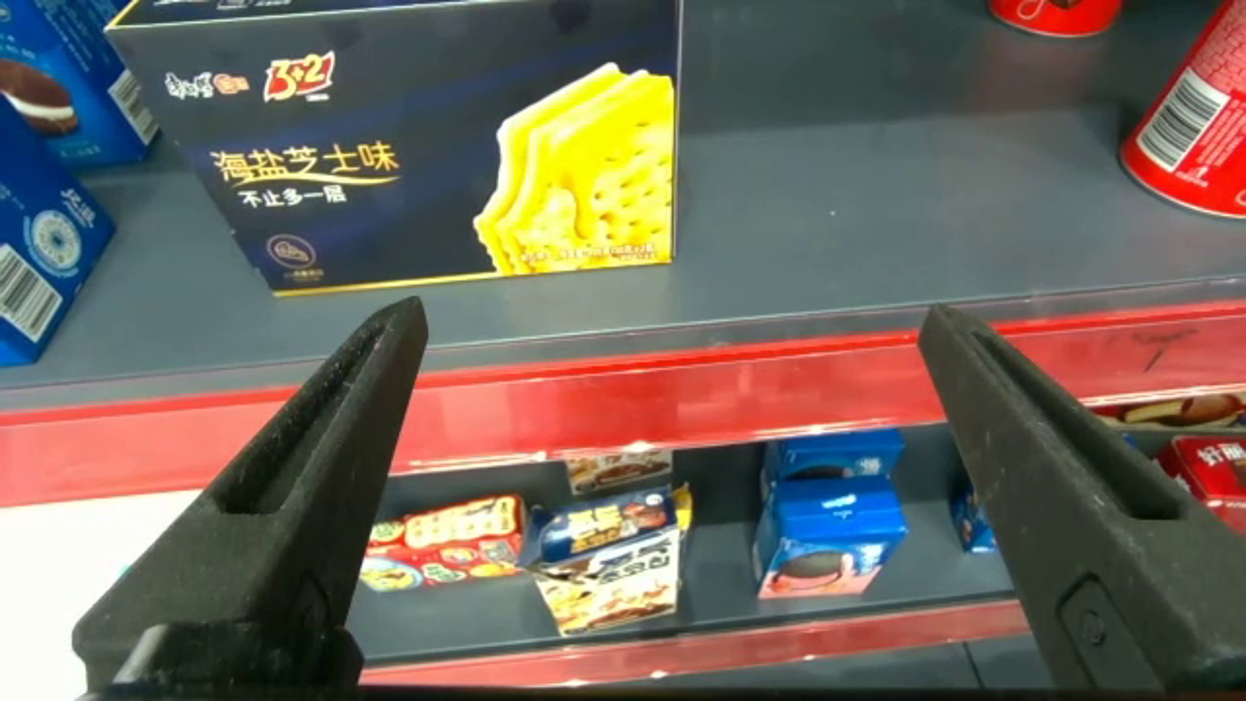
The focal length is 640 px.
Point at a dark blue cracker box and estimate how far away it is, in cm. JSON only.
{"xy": [448, 145], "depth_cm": 20.4}
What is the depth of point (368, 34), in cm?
18.0
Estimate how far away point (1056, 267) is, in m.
0.248
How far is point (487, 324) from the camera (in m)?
0.233
